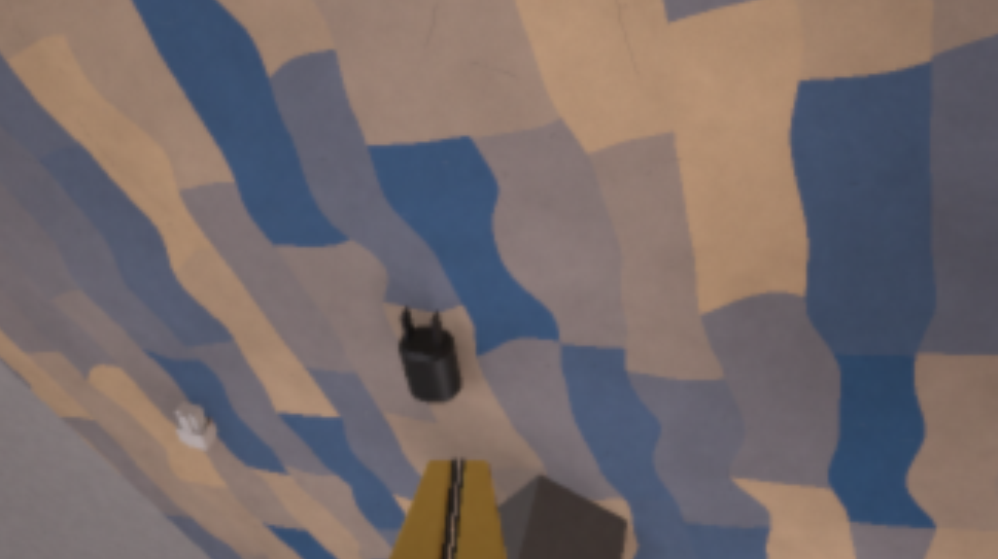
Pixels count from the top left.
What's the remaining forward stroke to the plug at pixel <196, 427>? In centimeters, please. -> 19.0 cm
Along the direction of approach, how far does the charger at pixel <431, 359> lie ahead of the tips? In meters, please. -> 0.121 m
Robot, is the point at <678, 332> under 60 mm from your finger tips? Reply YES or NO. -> NO
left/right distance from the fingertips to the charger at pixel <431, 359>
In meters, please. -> 0.023 m left
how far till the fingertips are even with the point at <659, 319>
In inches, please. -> 4.4 in
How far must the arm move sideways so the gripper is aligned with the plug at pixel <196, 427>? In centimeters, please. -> 16.7 cm left
